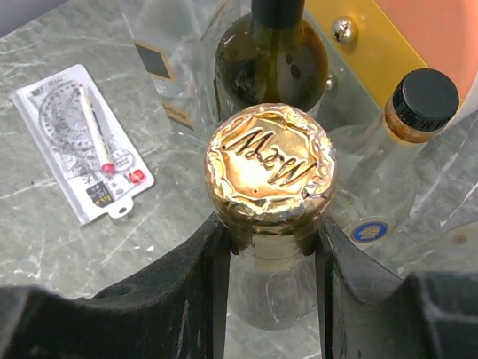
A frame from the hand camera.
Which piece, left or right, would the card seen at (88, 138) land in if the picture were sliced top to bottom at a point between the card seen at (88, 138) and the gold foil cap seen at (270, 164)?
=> Left
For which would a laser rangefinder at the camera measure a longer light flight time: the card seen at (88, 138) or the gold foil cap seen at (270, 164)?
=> The card
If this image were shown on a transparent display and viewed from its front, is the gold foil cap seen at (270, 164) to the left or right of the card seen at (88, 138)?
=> Right
